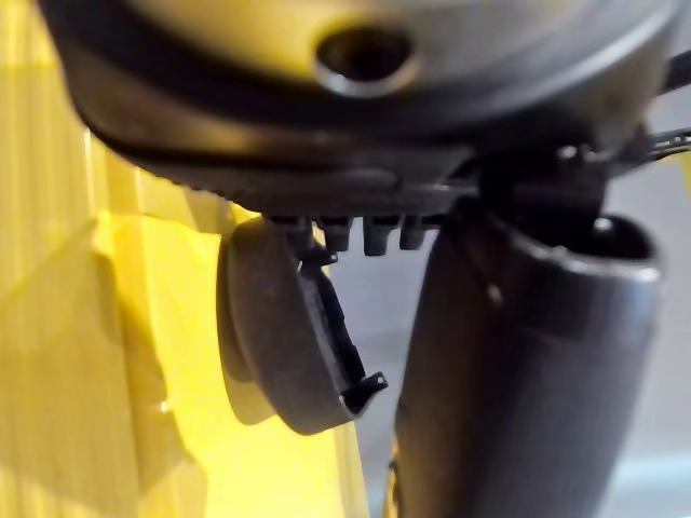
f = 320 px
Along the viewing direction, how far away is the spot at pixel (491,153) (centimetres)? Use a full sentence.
In camera coordinates, the spot at pixel (491,153) has a depth of 5.1 cm.
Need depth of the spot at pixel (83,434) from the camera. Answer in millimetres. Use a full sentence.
The camera sees the spot at pixel (83,434) at a depth of 82 mm.
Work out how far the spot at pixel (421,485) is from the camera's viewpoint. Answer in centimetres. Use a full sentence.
The z-distance from the camera to the spot at pixel (421,485) is 6.9 cm.
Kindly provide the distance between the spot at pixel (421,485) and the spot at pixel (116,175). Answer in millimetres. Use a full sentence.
The real-world distance between the spot at pixel (421,485) and the spot at pixel (116,175) is approximately 122 mm.
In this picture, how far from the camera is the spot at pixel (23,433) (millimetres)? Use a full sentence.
The camera sees the spot at pixel (23,433) at a depth of 74 mm.
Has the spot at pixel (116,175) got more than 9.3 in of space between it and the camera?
no
